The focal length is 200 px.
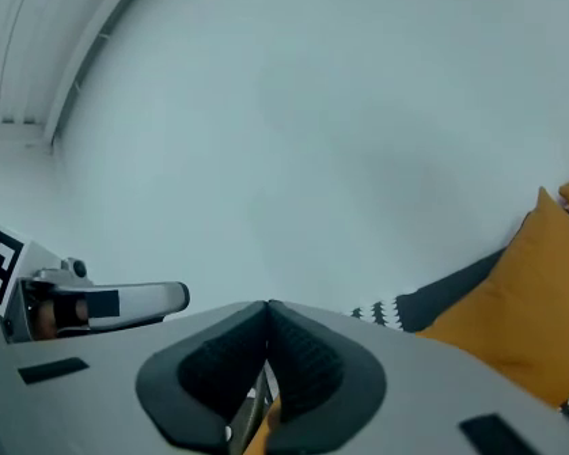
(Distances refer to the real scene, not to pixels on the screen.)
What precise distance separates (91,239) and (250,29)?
69.98 inches

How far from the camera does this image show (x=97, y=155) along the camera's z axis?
1.056 m

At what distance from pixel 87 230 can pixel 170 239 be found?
1.098 meters

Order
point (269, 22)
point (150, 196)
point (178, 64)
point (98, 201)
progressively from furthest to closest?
1. point (98, 201)
2. point (150, 196)
3. point (178, 64)
4. point (269, 22)

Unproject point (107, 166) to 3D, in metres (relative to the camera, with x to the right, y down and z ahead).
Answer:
(-1.141, -0.368, 1.015)

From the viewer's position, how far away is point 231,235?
2.524ft

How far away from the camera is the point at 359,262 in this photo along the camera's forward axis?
62.8cm

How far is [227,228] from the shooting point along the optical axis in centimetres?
77.1

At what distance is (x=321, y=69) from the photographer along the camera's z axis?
52.9 cm

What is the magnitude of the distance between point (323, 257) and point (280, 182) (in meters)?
0.282

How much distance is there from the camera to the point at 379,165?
54.8 centimetres

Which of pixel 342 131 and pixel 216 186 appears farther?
pixel 216 186

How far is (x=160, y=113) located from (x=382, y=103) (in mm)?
943

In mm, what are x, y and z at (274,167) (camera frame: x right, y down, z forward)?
(-30, -198, 658)

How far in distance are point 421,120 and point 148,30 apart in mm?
1454

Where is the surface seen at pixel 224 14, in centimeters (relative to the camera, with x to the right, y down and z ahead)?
(-23.7, -88.5, 56.6)

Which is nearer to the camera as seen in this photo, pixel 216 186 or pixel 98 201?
pixel 216 186

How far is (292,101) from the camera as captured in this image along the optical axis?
0.586 metres

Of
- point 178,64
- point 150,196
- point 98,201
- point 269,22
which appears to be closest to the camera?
point 269,22

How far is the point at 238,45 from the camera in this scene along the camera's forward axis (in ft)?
1.934

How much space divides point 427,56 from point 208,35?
0.842m

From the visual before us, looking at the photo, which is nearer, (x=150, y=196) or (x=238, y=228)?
(x=238, y=228)

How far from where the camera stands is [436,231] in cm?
52.9
